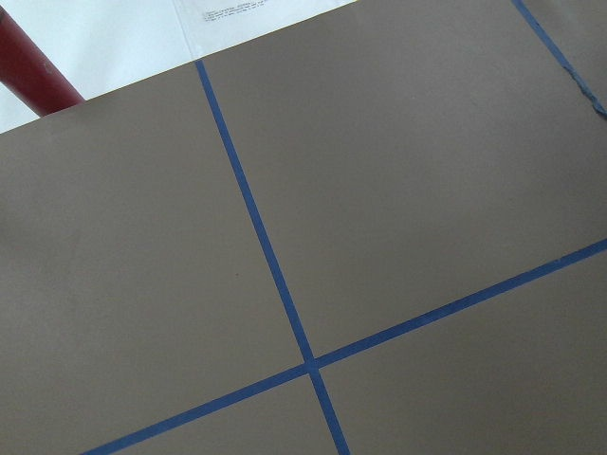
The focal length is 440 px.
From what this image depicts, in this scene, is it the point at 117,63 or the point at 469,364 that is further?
the point at 117,63

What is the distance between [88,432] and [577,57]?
26.42 inches

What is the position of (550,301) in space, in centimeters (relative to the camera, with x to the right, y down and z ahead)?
(24.0, 7.0, 42.9)

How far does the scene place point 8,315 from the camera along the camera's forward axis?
1.543 ft

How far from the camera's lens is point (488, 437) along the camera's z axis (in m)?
0.395

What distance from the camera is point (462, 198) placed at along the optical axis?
1.550 feet

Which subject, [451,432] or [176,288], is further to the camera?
[176,288]

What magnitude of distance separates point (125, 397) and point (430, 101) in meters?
0.458

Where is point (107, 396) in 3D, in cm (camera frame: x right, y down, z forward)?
(-19.3, 16.4, 43.4)

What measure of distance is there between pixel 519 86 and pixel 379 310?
0.311 metres

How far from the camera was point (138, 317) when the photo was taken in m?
0.458

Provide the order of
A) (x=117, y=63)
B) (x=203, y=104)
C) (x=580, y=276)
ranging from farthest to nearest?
1. (x=117, y=63)
2. (x=203, y=104)
3. (x=580, y=276)

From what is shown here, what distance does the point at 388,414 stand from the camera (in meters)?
0.409

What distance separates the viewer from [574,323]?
0.420 m

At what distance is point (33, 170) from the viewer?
0.529 m

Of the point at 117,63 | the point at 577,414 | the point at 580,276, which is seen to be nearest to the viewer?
the point at 577,414

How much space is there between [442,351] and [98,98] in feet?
1.646

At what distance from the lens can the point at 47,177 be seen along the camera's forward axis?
0.524 m

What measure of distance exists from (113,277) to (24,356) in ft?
0.387

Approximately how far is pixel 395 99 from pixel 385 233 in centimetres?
16.9

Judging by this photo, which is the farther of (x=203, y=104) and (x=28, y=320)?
(x=203, y=104)

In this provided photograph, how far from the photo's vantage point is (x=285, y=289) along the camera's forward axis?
45.5 cm

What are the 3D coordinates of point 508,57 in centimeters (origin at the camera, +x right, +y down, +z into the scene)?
(24.5, -20.7, 52.7)
